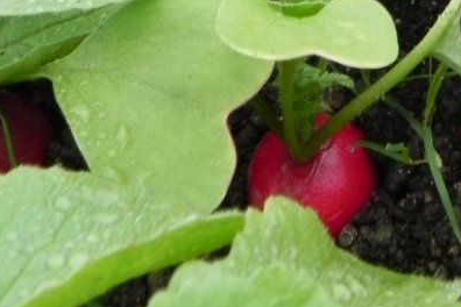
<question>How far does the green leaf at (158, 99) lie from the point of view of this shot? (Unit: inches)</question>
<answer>roughly 10.5 inches</answer>
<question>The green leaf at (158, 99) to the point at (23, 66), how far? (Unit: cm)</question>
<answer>roughly 2.9 centimeters</answer>
